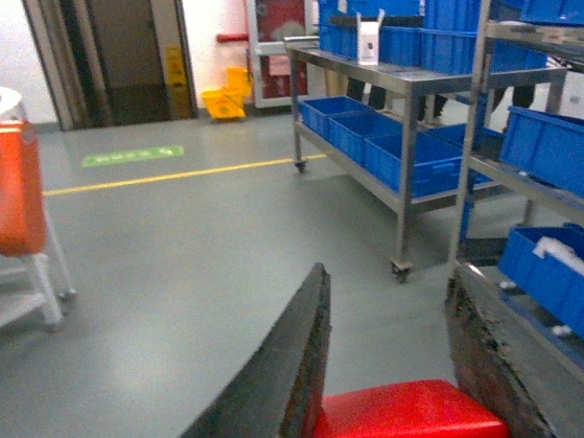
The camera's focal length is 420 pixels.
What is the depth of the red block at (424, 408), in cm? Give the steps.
Physical span ≈ 2.9 cm
Edges: (322, 408), (486, 408)
Span in pixels = 486 - 322 = 164 px
Distance from the camera = focal length * physical span / span in pixels = 420 * 2.9 / 164 = 7.4 cm
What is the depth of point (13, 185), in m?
1.30
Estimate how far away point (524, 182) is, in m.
1.19
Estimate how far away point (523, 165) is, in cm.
125.6
